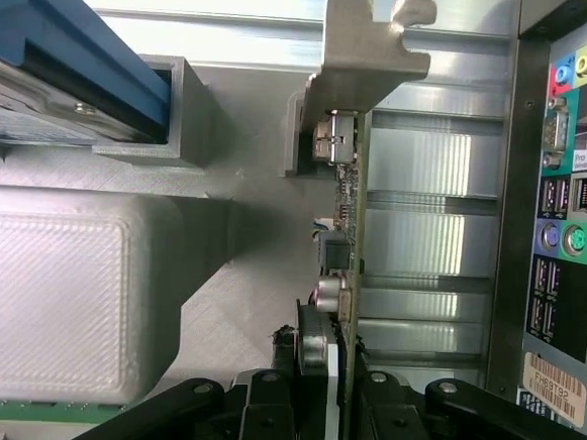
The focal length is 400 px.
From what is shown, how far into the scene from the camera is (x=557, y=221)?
166 millimetres

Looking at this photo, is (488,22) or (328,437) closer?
(328,437)

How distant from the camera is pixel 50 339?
51mm

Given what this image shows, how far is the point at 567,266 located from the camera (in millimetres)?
159

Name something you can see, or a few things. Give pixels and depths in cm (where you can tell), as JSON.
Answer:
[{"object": "grey plastic parts holder", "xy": [238, 284], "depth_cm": 19.2}, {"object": "gpu", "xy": [344, 233]}]

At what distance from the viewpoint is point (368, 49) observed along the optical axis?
77mm

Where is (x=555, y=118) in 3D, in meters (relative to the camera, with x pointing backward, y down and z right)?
(-0.168, -0.043, 0.112)

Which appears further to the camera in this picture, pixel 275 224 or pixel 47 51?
pixel 275 224

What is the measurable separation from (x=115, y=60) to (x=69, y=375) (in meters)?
0.087

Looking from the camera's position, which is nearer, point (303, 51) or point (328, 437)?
point (328, 437)

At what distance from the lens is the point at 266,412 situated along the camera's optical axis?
3.37 inches

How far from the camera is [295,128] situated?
151 millimetres

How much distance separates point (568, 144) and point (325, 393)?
0.141 metres

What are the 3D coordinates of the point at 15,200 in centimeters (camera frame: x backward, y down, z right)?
(-5.1, -0.3, -3.6)

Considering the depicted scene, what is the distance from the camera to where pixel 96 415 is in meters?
0.172

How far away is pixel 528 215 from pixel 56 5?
190 mm

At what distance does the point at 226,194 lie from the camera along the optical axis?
19.0cm
